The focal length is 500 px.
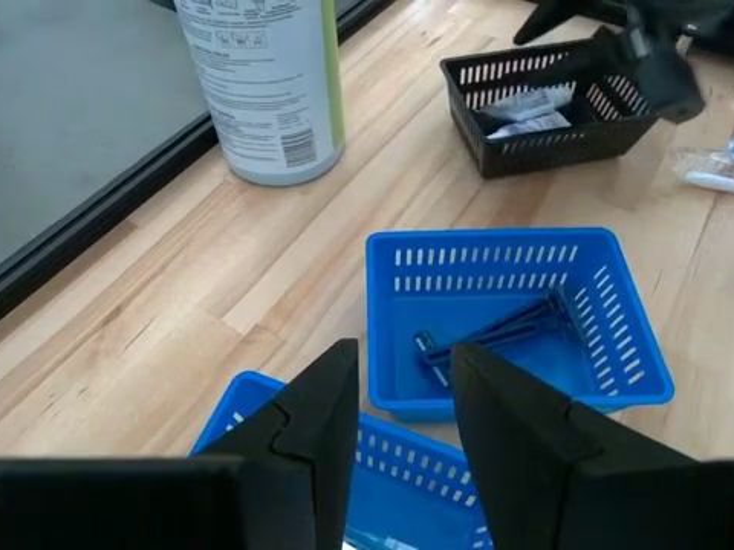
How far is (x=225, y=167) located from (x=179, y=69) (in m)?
2.00

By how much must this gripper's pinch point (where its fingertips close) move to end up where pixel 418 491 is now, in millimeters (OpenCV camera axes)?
(19, 98, 158)

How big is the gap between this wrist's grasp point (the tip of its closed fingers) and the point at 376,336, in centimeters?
16.4

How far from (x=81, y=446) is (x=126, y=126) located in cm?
193.8

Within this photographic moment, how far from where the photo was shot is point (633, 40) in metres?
0.31

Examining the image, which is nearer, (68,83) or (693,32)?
(693,32)

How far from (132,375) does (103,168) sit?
1738 mm

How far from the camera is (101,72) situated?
6.997 ft

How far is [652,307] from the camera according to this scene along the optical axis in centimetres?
34.1

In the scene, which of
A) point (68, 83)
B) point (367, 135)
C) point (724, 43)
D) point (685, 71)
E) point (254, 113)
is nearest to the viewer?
point (685, 71)

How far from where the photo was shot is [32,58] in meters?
2.20

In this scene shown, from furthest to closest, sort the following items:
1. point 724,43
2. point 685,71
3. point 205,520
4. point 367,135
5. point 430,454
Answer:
point 724,43 → point 367,135 → point 685,71 → point 430,454 → point 205,520

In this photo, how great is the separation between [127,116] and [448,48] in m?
1.81

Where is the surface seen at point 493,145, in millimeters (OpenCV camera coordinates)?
(95, -97, 374)

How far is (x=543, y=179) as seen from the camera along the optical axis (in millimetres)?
414

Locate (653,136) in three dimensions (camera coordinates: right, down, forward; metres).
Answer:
(0.256, -0.124, 0.443)

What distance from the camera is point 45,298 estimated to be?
35.6cm

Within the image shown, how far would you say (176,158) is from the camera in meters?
0.42

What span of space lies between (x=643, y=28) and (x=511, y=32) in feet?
0.86

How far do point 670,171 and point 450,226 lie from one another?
200mm

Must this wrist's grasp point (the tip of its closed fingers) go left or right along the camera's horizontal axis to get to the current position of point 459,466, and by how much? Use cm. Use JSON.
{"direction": "right", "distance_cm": 3.5}

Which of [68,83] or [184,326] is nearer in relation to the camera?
[184,326]

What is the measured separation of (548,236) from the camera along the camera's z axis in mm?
309

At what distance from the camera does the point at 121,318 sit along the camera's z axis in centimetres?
34.5

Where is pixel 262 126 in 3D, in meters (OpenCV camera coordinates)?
(-0.078, -0.110, 0.365)

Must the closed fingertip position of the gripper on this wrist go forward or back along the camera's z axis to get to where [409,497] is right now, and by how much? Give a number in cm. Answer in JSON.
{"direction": "forward", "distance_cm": 15.9}

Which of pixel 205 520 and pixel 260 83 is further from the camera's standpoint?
pixel 260 83
